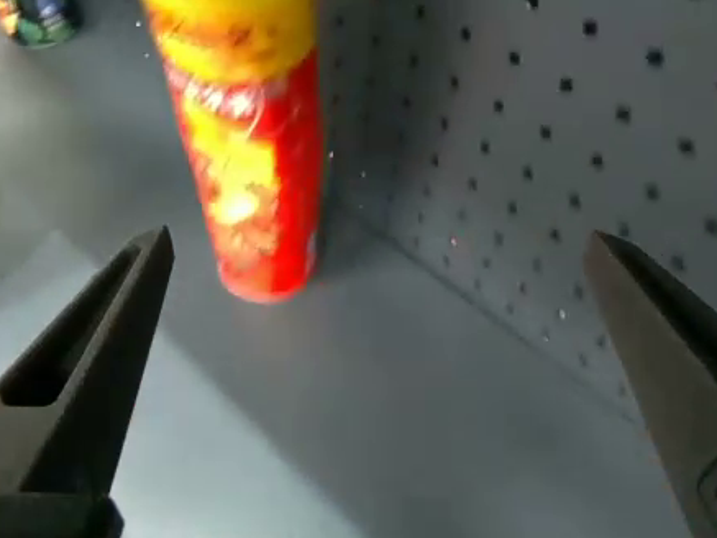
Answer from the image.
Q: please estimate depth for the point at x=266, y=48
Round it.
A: 8 inches.
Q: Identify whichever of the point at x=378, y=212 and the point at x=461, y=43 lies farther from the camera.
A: The point at x=378, y=212.
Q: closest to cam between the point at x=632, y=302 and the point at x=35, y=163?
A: The point at x=632, y=302.
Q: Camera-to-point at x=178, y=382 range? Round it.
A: 13 inches.
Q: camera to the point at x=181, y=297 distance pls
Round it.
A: 14 inches.
